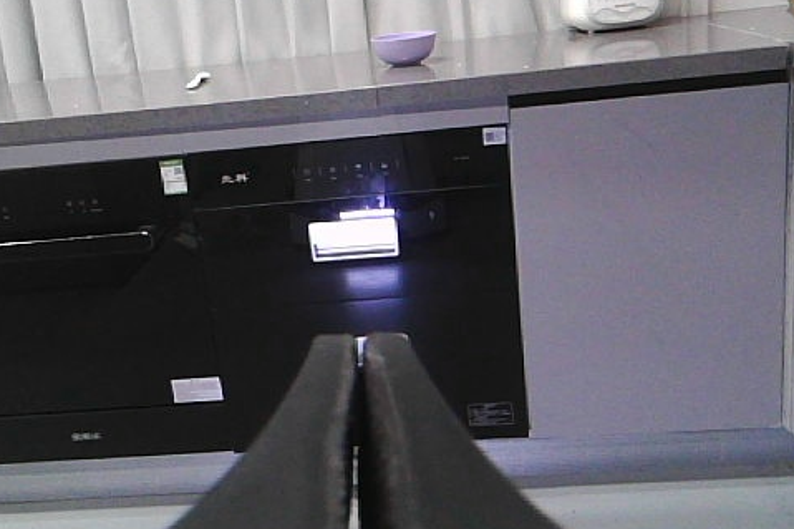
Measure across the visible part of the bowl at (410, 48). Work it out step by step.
Actual size ≈ 11.4 cm
Edges: (376, 51), (433, 46)
Apparent size = √((433 − 376)² + (51 − 46)²) = 57 px
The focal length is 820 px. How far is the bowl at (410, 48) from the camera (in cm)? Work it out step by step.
Depth = focal length × actual size / apparent size = 820 × 11.4 / 57 = 164.0 cm
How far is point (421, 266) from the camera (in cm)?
152.2
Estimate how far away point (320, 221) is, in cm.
151.2
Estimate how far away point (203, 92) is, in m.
1.60
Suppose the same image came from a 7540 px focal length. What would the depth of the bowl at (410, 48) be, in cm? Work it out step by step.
Depth = focal length × actual size / apparent size = 7540 × 11.4 / 57 = 1508.0 cm
